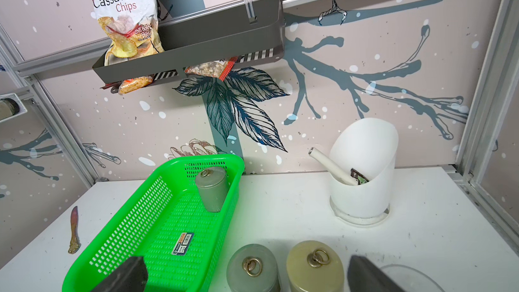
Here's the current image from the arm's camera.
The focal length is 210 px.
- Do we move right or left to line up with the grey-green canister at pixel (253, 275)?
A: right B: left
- A
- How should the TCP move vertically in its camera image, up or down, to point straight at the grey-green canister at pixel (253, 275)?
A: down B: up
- A
